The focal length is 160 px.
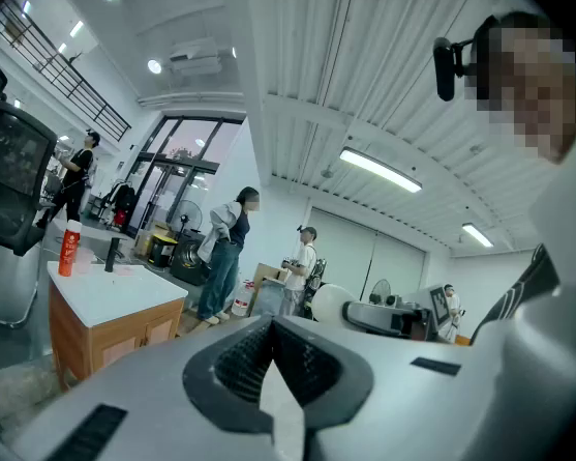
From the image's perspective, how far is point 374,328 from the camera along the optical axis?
0.517 ft

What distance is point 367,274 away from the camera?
3.42 metres

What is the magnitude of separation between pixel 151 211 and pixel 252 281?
3413mm

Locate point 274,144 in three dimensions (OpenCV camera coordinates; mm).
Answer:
(-198, -1426, 2404)

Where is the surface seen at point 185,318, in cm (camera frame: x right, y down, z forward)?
(-113.4, 99.5, 137.7)

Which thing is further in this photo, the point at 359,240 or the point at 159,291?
the point at 359,240

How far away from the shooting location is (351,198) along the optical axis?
132.27 inches

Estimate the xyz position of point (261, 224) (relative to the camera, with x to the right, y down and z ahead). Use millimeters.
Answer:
(-565, -133, 3248)

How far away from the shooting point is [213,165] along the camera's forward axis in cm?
363.6

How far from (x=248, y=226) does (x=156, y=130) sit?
5.56 m

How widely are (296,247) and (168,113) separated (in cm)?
616.2

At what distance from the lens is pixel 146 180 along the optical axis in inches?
136.52

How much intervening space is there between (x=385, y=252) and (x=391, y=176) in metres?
2.36

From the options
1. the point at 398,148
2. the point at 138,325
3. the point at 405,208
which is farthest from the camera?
the point at 405,208

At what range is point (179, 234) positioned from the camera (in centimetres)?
288.5

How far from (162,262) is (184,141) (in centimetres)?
375.3

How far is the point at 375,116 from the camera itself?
4.730 feet

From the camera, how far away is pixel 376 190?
2.74 m

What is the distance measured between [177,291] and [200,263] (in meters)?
1.77

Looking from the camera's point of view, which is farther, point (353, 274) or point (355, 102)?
point (353, 274)

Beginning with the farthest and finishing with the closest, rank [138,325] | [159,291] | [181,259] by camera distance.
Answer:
[181,259] → [159,291] → [138,325]

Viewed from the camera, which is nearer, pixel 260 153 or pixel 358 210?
pixel 260 153

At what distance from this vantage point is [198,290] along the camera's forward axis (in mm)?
2134
